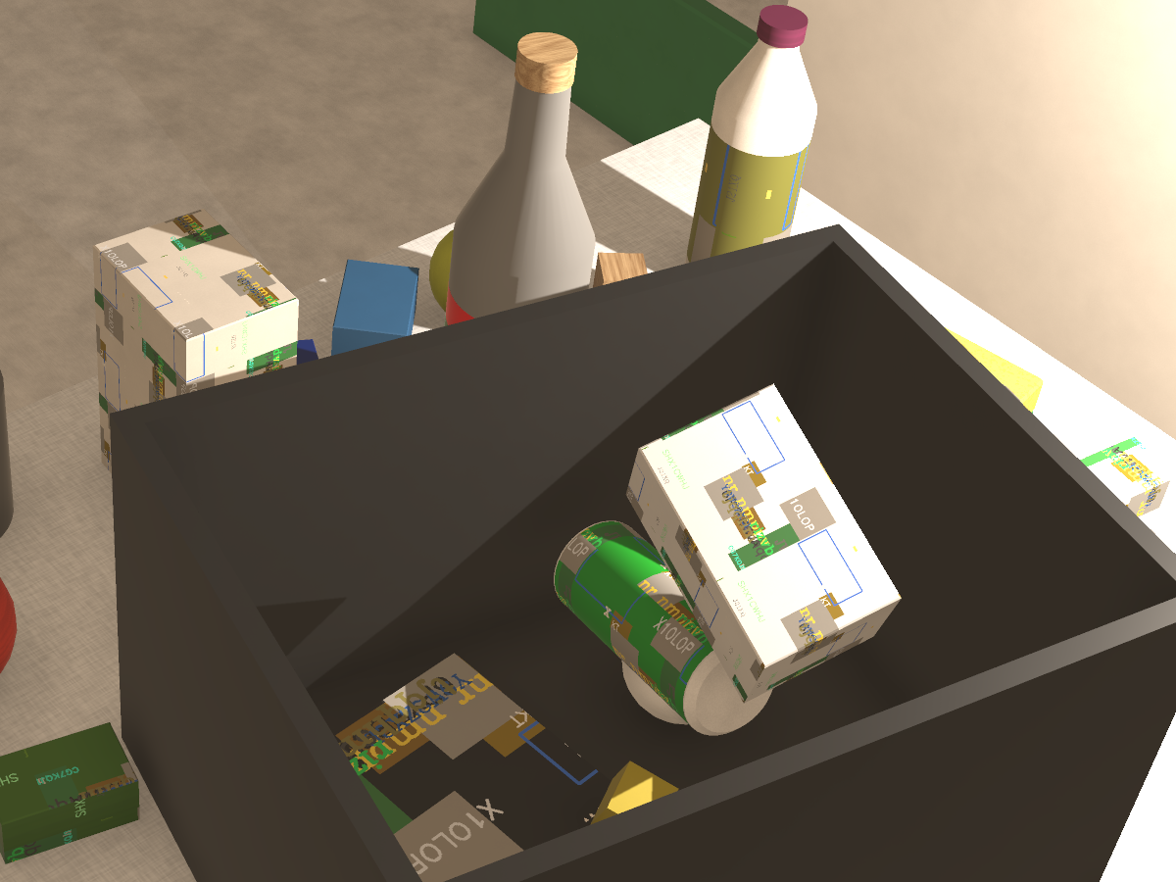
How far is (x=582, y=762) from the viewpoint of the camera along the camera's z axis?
107.2cm

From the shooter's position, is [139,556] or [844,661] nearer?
[139,556]

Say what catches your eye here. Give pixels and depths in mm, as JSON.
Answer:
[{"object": "box", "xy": [65, 792], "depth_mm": 1029}, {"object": "block", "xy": [373, 305], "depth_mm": 1330}]

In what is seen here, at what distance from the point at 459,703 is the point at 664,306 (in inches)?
8.91

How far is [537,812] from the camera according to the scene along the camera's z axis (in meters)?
1.045

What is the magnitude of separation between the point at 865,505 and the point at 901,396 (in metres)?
0.080

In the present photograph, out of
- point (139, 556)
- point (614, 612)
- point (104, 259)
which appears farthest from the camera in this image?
point (104, 259)

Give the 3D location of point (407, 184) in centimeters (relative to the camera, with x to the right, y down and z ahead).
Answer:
(-24.0, -34.1, 286.0)

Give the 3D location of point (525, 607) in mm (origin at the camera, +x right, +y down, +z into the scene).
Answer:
(-34, 91, 1184)

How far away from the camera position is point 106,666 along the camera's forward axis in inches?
44.57

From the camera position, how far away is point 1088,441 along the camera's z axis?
4.492ft

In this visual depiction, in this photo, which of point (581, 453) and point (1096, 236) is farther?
point (1096, 236)

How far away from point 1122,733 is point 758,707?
0.171 metres

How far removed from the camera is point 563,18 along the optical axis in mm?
2994

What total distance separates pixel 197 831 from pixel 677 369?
1.106 feet

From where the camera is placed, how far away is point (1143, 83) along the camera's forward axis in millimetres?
1407

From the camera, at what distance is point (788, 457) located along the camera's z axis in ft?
3.214

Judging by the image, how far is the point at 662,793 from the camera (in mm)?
1022
